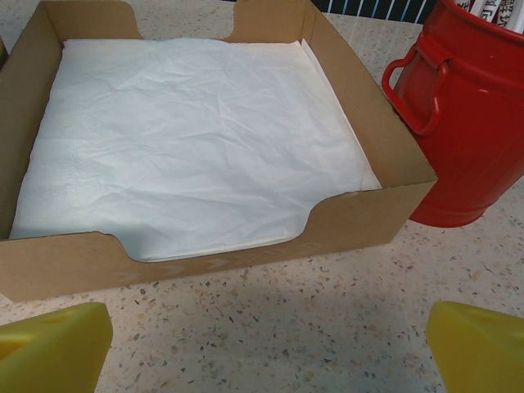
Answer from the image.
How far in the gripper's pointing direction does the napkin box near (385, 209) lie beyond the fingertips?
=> 69mm.
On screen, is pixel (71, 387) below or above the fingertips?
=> Below.
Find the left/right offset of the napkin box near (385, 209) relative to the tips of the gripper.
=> Right by 57mm.
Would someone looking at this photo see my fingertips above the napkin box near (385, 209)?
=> No.
